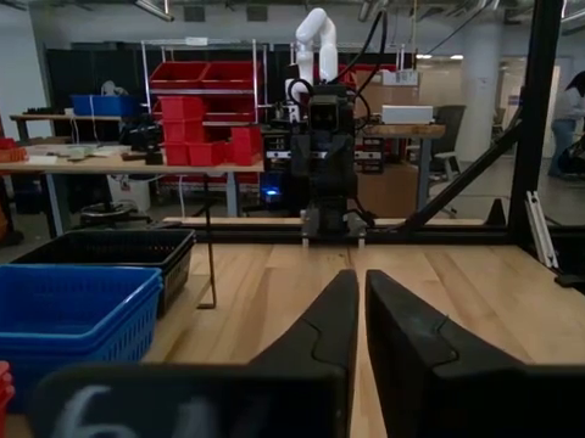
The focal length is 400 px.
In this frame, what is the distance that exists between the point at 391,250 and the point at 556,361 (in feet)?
1.238

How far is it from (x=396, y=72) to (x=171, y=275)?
2635 millimetres

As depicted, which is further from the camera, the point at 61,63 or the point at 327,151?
the point at 61,63

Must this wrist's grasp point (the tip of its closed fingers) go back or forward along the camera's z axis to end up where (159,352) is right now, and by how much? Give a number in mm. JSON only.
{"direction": "forward", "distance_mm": 285}

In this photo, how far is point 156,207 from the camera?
4.107 meters

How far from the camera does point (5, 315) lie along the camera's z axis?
14.98 inches

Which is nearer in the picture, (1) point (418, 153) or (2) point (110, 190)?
(1) point (418, 153)

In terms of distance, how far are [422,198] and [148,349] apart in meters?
2.426

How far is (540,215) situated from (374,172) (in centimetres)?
193.1

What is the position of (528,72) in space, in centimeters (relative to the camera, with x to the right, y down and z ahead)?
(44.4, -27.7, 70.1)

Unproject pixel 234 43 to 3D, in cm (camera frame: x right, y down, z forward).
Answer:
(-65.5, -202.9, 463.2)

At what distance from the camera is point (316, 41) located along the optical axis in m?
2.323

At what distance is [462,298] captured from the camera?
55.9cm

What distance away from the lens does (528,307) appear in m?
0.526

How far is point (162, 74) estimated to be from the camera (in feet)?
14.879

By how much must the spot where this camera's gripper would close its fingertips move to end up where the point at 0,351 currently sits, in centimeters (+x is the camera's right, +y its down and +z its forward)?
(-21.4, 6.8, 17.1)

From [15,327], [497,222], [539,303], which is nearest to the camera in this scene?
[15,327]

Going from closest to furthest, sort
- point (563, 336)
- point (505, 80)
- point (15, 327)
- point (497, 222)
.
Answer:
point (15, 327) → point (563, 336) → point (497, 222) → point (505, 80)

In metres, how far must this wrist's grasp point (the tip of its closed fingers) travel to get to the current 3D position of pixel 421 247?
0.707

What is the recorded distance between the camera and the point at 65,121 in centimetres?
451.0

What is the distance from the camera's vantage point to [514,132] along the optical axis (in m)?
0.713

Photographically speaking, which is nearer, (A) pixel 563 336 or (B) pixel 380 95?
(A) pixel 563 336

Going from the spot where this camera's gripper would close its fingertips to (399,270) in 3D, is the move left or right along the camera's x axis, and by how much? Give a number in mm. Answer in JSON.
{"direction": "right", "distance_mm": 163}

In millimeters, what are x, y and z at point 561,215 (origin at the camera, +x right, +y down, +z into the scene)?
(2669, -31, 3659)

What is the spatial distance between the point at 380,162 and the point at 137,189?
8.130 ft

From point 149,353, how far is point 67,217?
2.951 m

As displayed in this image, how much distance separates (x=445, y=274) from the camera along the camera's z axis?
0.643 meters
